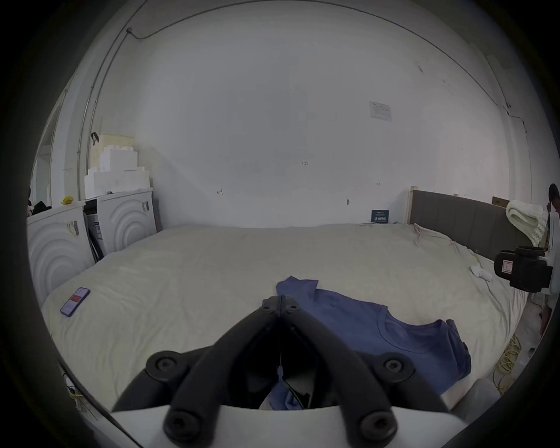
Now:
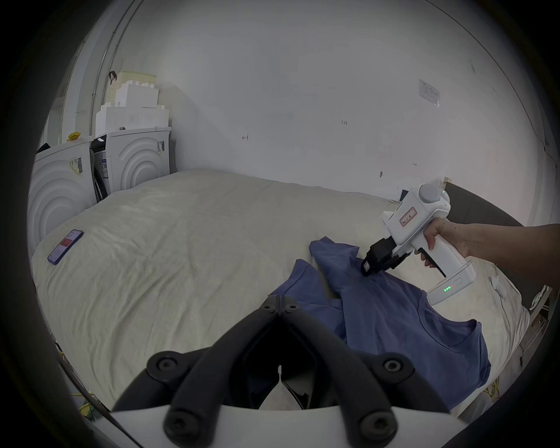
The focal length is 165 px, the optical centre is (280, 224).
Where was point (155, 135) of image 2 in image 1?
[139, 196]
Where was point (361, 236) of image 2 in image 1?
[327, 266]
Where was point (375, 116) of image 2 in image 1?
[332, 149]
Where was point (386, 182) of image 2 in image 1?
[355, 207]
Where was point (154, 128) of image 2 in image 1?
[138, 190]
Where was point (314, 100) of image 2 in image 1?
[275, 147]
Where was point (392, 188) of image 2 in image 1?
[361, 211]
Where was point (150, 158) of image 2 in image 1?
[138, 218]
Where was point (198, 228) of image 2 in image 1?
[187, 283]
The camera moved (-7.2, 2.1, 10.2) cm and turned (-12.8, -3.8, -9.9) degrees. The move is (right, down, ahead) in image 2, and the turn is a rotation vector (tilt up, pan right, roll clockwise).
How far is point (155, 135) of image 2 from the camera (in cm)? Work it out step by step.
In image 1: (139, 196)
Lens distortion: too large to triangulate
Depth ≈ 79.4 cm
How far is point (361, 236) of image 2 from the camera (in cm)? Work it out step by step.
In image 1: (327, 266)
Lens distortion: too large to triangulate
Depth ≈ 48.9 cm
